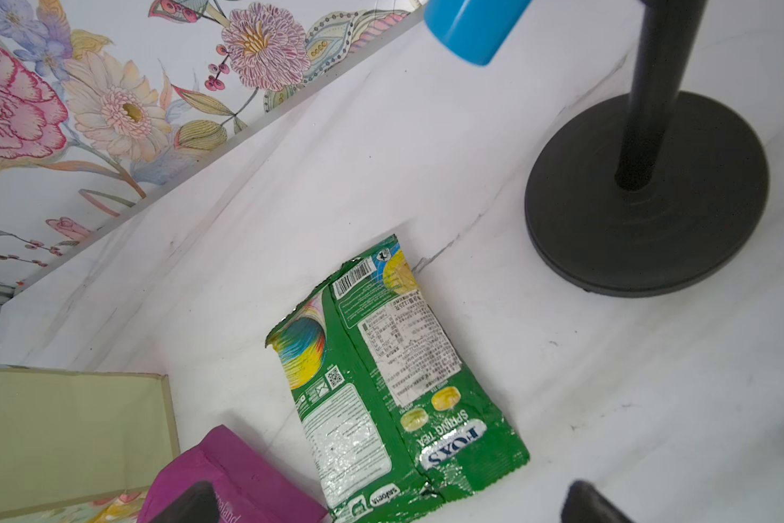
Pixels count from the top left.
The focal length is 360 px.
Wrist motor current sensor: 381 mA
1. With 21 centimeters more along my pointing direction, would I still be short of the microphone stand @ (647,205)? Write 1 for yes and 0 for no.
0
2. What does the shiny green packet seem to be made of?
It seems to be made of thin, flexible plastic or foil film.
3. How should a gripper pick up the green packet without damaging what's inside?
Gently, by a sealed edge
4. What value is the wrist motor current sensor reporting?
The wrist motor current sensor is reporting 381 mA.
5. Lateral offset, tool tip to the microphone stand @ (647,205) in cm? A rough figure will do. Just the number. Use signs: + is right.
14
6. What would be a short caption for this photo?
Fox's packet on a marbled surface
